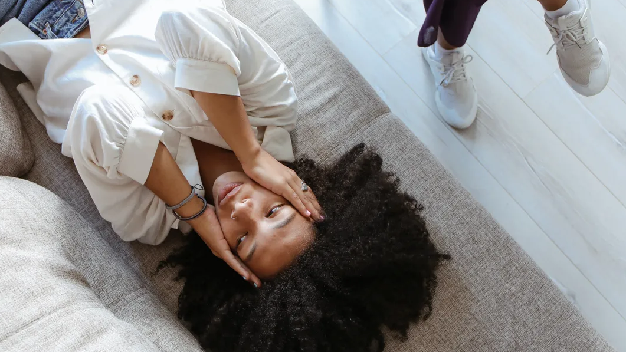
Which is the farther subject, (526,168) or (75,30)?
(526,168)

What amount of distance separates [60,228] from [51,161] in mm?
250

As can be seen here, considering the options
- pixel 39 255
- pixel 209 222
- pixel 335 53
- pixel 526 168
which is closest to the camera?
pixel 39 255

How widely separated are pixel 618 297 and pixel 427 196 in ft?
2.54

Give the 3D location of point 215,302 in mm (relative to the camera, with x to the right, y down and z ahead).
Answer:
(-214, 275, 1053)

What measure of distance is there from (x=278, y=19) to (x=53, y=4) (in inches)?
22.5

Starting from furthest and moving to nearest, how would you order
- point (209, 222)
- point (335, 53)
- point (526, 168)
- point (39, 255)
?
point (526, 168) → point (335, 53) → point (209, 222) → point (39, 255)

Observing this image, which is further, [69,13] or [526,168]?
[526,168]

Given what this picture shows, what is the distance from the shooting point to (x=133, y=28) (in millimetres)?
1170

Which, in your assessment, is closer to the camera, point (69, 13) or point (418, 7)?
point (69, 13)

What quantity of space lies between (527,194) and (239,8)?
3.43 ft

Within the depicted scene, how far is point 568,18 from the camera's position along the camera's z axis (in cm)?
125

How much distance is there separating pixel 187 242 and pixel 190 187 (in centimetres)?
14

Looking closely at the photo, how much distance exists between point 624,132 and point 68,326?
165 cm

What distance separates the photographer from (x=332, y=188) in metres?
1.11

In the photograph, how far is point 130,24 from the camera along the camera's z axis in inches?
46.3

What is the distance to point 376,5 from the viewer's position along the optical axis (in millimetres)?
1718

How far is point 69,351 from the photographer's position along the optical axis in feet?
2.60

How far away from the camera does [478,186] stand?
5.12 feet

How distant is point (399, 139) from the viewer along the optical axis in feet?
3.94

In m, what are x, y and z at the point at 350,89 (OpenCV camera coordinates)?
(0.09, -0.22, 1.24)

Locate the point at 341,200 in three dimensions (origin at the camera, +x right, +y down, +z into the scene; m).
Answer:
(0.06, 0.05, 1.07)

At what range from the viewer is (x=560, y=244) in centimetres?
150
